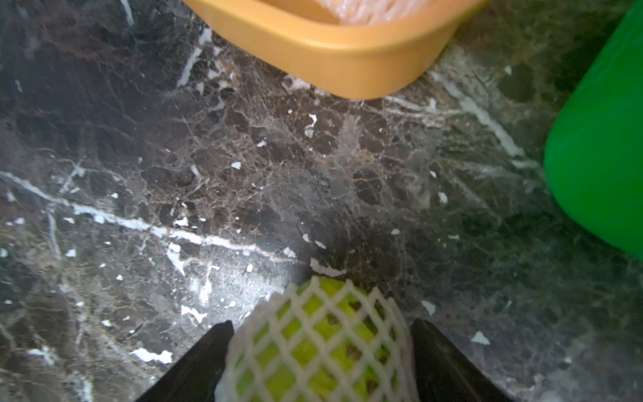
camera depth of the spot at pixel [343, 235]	127 mm
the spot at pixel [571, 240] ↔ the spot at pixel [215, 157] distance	193 mm
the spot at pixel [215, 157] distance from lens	141 mm
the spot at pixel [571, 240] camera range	107 mm
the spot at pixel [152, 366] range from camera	154 mm
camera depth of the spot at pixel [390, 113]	121 mm
